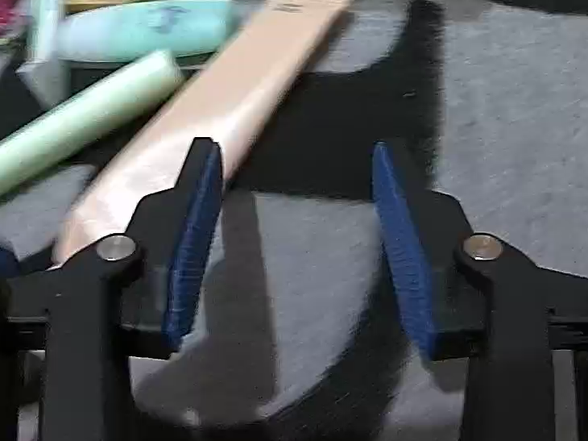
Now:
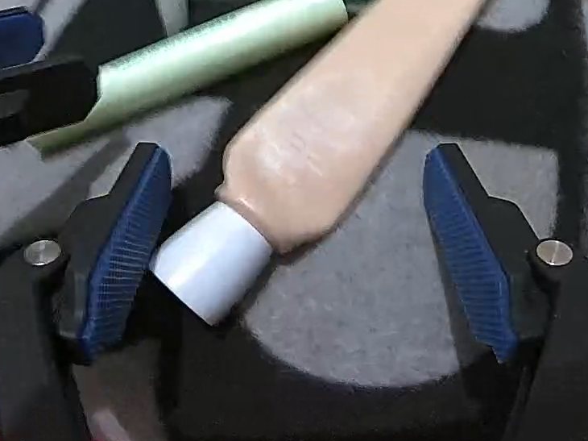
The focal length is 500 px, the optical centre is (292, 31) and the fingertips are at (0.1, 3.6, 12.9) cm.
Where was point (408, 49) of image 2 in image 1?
[234, 107]
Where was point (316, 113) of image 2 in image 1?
[134, 186]
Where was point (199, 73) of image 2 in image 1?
[56, 150]
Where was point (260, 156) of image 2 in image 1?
[81, 233]
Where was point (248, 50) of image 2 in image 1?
[95, 123]
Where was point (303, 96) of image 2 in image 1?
[128, 166]
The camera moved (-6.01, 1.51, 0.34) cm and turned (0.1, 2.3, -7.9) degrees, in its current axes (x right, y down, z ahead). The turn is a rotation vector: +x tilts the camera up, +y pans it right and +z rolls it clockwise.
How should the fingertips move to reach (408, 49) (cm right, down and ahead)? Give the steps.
Match in image 1: (234, 107)
Lens distortion: small
Corrected for the turn = (234, 107) rotated by (-0.1, -2.3, 7.9) degrees = (204, 98)
Parallax in x = 204 - 408 = -204 px
Pixels from centre = 204 - 292 = -88 px
Depth = (focal length * move right - pixels from centre * move ahead) / parallax = (500 * (-6.01) - (-88) * 0.34) / (-204) = (-3005 - (-29.92)) / (-204) = -2975.08 / (-204) = 14.6 cm
Right of the camera = (x - centre x) * depth / focal length = (408 - 292) * 14.6 / 500 = 3.4 cm
Down from the camera = (y - centre y) * depth / focal length = (49 - 31) * 14.6 / 500 = 0.5 cm
From the fingertips = (right, down, depth) - fingertips = (3.4, 0.5, 14.6) - (0.1, 3.6, 12.9) = (3.3, -3.1, 1.7) cm
Would closing now pinch that exact spot? no
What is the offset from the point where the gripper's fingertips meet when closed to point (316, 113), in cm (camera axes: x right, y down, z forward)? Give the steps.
Match in image 1: (134, 186)
Lens distortion: noticeable, but triangulation still works here
Corrected for the turn = (134, 186) rotated by (-0.1, -2.3, 7.9) degrees = (91, 164)
Parallax in x = 91 - 316 = -225 px
Pixels from centre = 91 - 292 = -201 px
Depth = (focal length * move right - pixels from centre * move ahead) / parallax = (500 * (-6.01) - (-201) * 0.34) / (-225) = (-3005 - (-68.34)) / (-225) = -2936.66 / (-225) = 13.1 cm
Right of the camera = (x - centre x) * depth / focal length = (316 - 292) * 13.1 / 500 = 0.6 cm
Down from the camera = (y - centre y) * depth / focal length = (113 - 31) * 13.1 / 500 = 2.1 cm
From the fingertips = (right, down, depth) - fingertips = (0.6, 2.1, 13.1) - (0.1, 3.6, 12.9) = (0.5, -1.5, 0.2) cm
Would closing now pinch that exact spot? maybe
